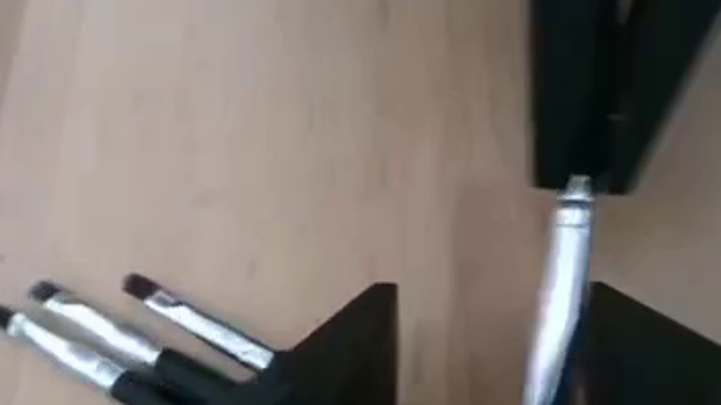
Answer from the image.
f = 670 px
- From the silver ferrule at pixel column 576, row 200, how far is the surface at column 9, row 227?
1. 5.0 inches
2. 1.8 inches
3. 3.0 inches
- 1
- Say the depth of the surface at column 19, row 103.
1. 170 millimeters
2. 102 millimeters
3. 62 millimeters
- 1
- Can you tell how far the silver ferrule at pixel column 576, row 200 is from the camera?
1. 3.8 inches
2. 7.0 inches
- 1
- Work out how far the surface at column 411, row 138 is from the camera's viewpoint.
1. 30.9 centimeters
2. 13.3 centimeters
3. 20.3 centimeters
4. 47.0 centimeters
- 2
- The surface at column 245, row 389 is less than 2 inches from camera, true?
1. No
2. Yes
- 1
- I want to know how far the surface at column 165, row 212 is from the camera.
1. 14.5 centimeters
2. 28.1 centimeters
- 1
